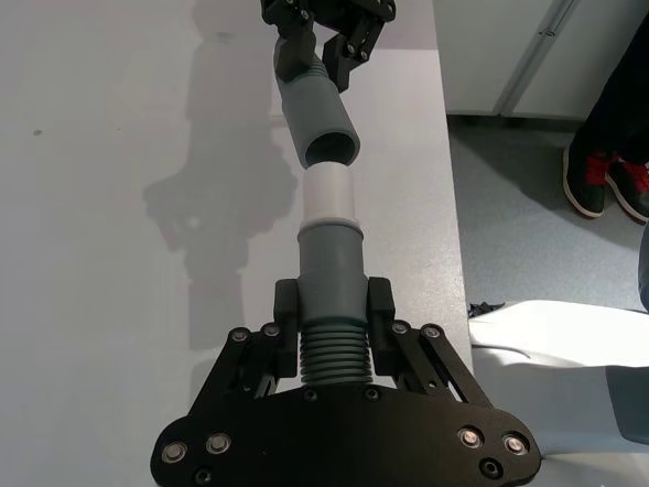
Input: camera to the spot at pixel (633, 248) distance pls
Output: 120.6 cm.
Input: camera to the spot at pixel (123, 467) distance pls
Output: 20.1 cm.
Input: camera to the spot at pixel (568, 436) distance pls
Output: 60.6 cm.
Input: camera to the spot at pixel (179, 271) distance pls
Output: 26.4 cm.
Input: camera to the spot at pixel (418, 315) distance pls
Output: 27.3 cm.
Input: camera to the spot at pixel (591, 6) distance pls
Output: 96.1 cm.
Input: If I'm looking through this camera, how far away is the spot at pixel (424, 242)?
Output: 29.9 cm.
Input: Determine the distance from the spot at pixel (179, 271) to the spot at pixel (418, 315).
Output: 15.1 cm.
